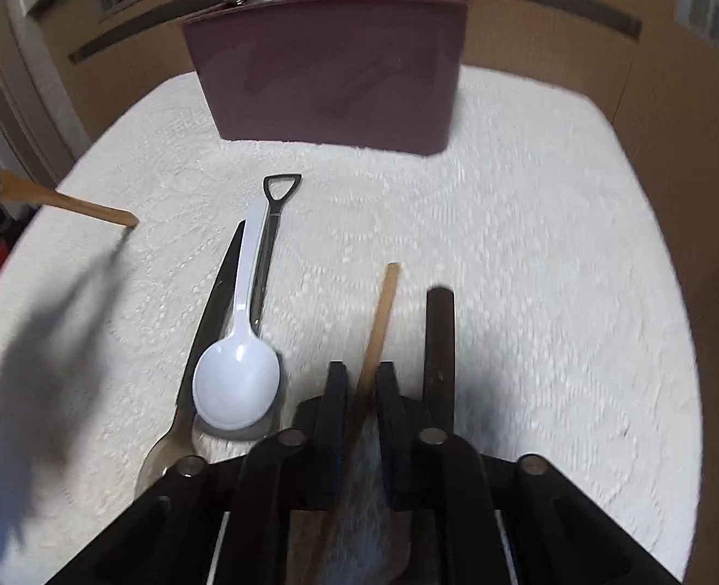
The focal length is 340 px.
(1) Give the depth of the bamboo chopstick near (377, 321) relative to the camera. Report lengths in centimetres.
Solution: approx. 14.3 centimetres
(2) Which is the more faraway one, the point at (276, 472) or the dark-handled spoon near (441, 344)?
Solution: the dark-handled spoon near (441, 344)
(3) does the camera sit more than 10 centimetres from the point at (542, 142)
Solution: yes
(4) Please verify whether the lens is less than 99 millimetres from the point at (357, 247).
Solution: no
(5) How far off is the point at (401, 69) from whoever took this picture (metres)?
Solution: approx. 0.154 metres
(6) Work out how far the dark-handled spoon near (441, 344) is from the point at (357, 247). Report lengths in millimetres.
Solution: approx. 64 millimetres
